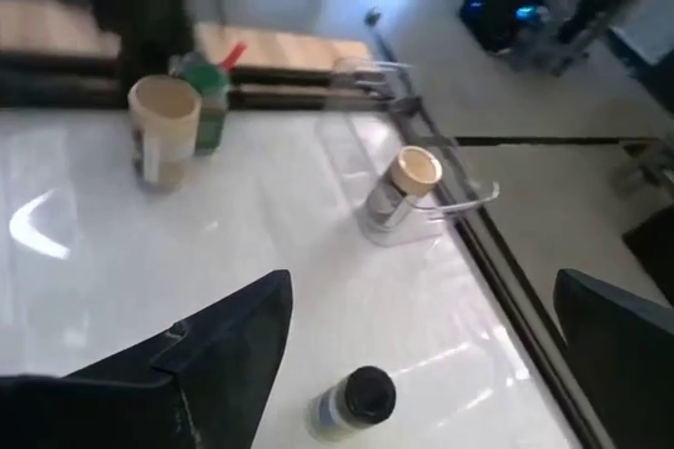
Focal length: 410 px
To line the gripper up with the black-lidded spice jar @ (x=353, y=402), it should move 4.2 centimetres left and 18.4 centimetres down.
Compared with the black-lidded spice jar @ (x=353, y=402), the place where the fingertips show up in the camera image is higher.
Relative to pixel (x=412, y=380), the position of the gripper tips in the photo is higher.
